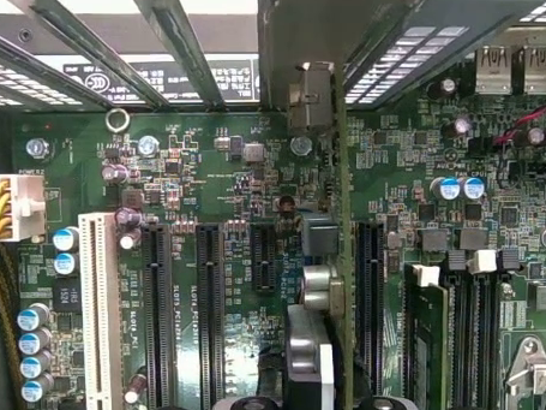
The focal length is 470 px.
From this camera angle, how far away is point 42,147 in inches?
7.06

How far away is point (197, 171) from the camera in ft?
0.598

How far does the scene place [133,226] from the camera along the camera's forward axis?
0.180 meters

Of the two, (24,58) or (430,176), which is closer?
(24,58)

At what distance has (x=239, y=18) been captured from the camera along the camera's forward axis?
0.305ft

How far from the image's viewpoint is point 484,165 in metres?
0.184

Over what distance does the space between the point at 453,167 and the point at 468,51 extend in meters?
0.084

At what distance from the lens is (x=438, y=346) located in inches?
6.22

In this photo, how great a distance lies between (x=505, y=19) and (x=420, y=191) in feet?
0.344

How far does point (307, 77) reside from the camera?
122 millimetres

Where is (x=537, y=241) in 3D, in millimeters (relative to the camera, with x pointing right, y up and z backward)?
(106, -14, -186)

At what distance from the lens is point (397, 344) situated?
0.611 feet

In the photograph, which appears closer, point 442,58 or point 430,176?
point 442,58

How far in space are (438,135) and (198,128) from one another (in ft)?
0.305

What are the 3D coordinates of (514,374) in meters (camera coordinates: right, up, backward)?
(0.098, -0.069, -0.186)

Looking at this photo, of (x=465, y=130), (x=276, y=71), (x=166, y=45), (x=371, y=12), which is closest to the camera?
(x=371, y=12)

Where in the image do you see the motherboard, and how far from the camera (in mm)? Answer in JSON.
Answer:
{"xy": [237, 226], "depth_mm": 183}

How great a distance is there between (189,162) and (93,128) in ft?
0.126
